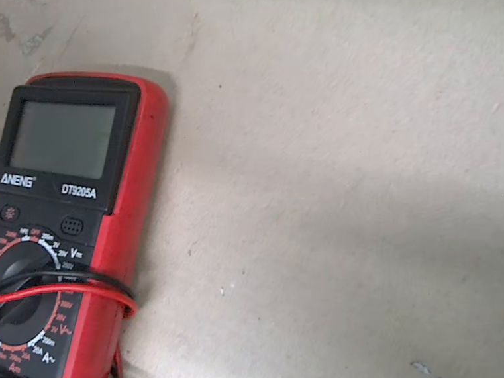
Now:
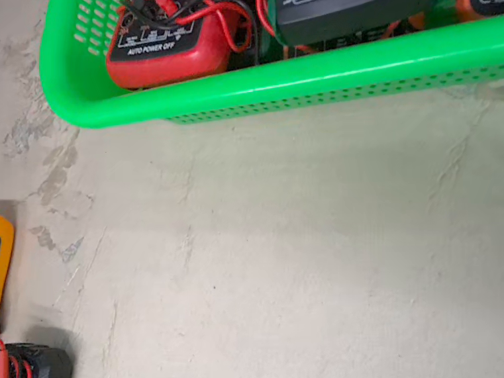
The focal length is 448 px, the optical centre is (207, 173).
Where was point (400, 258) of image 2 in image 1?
[487, 53]
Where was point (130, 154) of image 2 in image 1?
out of view
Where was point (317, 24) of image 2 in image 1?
out of view
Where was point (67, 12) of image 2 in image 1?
out of view
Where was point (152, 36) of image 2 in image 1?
out of view
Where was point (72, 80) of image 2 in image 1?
out of view
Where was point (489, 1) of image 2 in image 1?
out of view
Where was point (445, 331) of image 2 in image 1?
out of view
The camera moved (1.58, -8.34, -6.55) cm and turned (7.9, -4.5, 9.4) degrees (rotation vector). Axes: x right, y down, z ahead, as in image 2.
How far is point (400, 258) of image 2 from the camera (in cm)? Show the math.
Same point in image 1: (487, 53)
Lens distortion: small, but non-square pixels can throw off triangulation
Depth by eye ~ 24.4 cm
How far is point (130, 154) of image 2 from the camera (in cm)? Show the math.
Same point in image 1: out of view, so can't triangulate
Depth by eye ~ 37.7 cm
